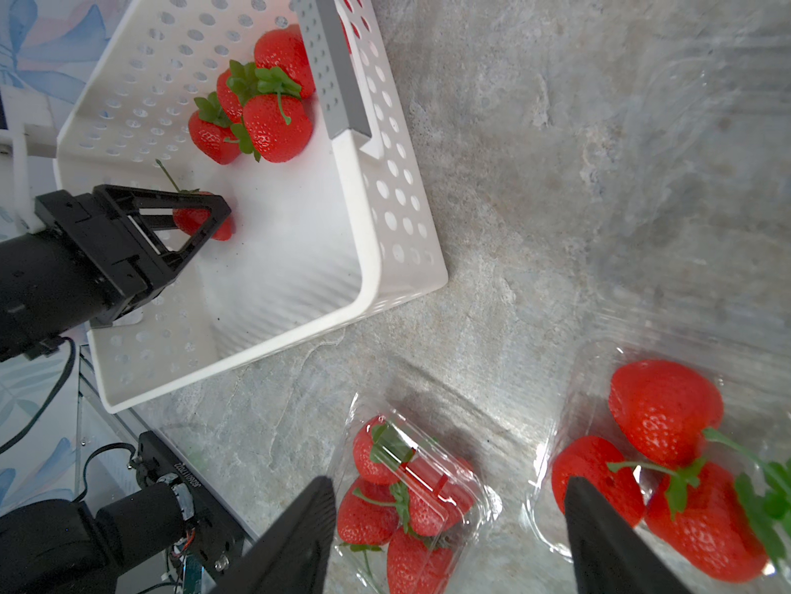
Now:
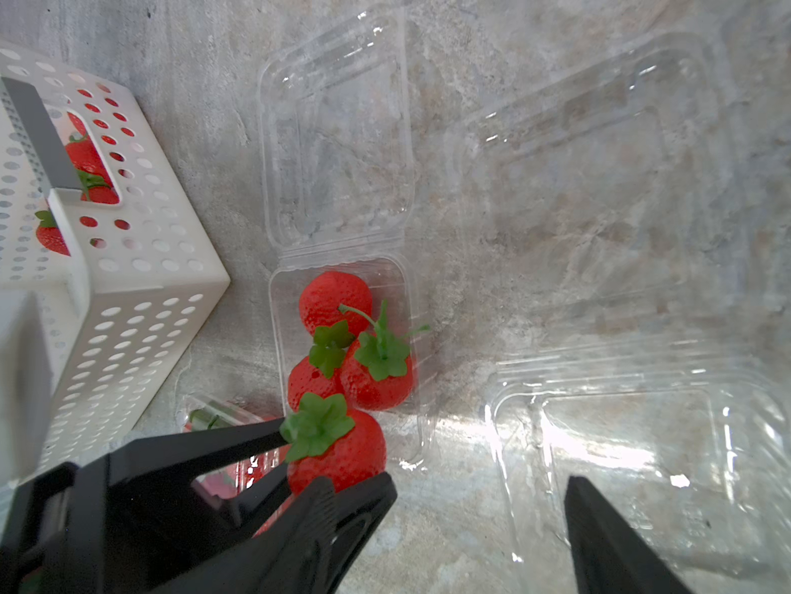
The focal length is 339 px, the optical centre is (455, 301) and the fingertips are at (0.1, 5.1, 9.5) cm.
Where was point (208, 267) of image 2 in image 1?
[436, 260]
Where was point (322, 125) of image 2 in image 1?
[700, 154]
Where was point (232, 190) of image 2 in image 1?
[492, 174]
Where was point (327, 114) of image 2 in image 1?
[718, 144]
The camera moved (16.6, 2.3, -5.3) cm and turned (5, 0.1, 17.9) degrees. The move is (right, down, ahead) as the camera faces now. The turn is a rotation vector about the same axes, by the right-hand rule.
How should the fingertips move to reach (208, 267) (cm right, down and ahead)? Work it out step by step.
In image 1: (436, 260)
Lens distortion: small
Without the rotation = (436, 260) rotated by (-5, -0.1, -17.9) degrees = (428, 297)
Parallax in x = 428 - 208 = 220 px
Pixels from centre = 428 - 455 = -27 px
Depth = (focal length * move right - pixels from centre * move ahead) / parallax = (339 * 16.6 - (-27) * (-5.3)) / 220 = (5627.4 - 143.1) / 220 = 5484.3 / 220 = 24.9 cm
Right of the camera = (x - centre x) * depth / focal length = (208 - 455) * 24.9 / 339 = -18.1 cm
Down from the camera = (y - centre y) * depth / focal length = (267 - 301) * 24.9 / 339 = -2.5 cm
Offset = (right, down, depth) - fingertips = (-18.1, -2.5, 24.9) - (0.1, 5.1, 9.5) = (-18.2, -7.6, 15.4) cm
Would the fingertips close on that exact spot? no
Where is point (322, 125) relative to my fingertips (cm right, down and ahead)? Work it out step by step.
In image 1: (700, 154)
Lens distortion: small
Without the rotation = (700, 154) rotated by (-5, -0.1, -17.9) degrees = (639, 123)
Parallax in x = 639 - 322 = 317 px
Pixels from centre = 639 - 455 = 184 px
Depth = (focal length * move right - pixels from centre * move ahead) / parallax = (339 * 16.6 - 184 * (-5.3)) / 317 = (5627.4 - (-975.2)) / 317 = 6602.6 / 317 = 20.8 cm
Right of the camera ~ -8.1 cm
Down from the camera ~ -10.1 cm
Offset = (right, down, depth) - fingertips = (-8.1, -10.1, 20.8) - (0.1, 5.1, 9.5) = (-8.2, -15.2, 11.3) cm
Would the fingertips close on that exact spot? no
